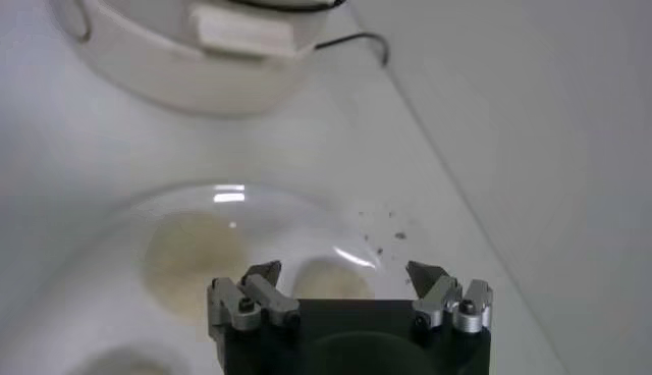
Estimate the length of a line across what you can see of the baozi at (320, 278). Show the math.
True size ~ 7.0 cm
Edge pixels: (295, 278), (363, 278)
Apparent size = 363 - 295 = 68 px
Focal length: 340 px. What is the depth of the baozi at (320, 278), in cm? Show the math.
Depth = focal length * true size / apparent size = 340 * 7.0 / 68 = 35.0 cm
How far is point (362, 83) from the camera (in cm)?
55.1
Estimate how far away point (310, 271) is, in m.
0.328
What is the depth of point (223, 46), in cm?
26.4
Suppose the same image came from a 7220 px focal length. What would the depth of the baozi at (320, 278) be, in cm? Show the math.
Depth = focal length * true size / apparent size = 7220 * 7.0 / 68 = 743.2 cm
